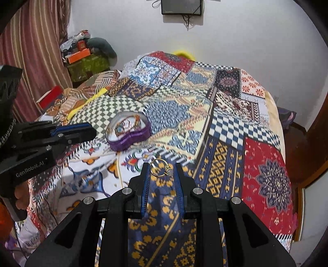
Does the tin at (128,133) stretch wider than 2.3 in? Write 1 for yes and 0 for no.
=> 1
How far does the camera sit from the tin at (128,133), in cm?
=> Looks like 25.1 cm.
